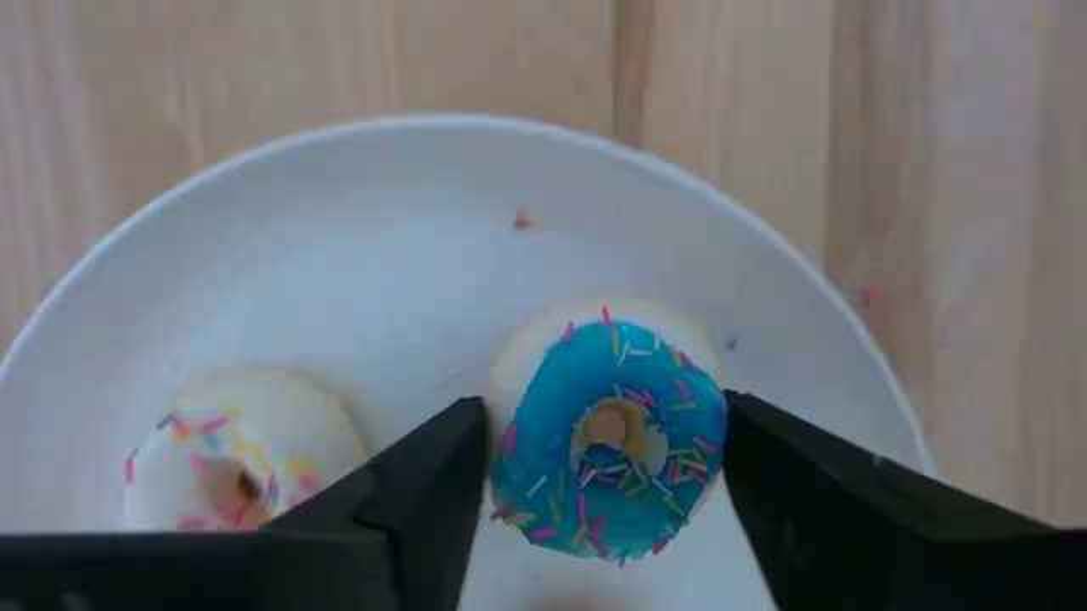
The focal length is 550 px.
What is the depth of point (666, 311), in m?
0.113
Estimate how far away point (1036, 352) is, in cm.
12.4
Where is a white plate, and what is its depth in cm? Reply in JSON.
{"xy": [340, 255], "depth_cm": 11.2}
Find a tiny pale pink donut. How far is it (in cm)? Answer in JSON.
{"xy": [236, 465], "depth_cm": 10.8}
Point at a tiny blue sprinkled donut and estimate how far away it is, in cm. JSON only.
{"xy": [607, 431], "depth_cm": 9.3}
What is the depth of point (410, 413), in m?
0.117
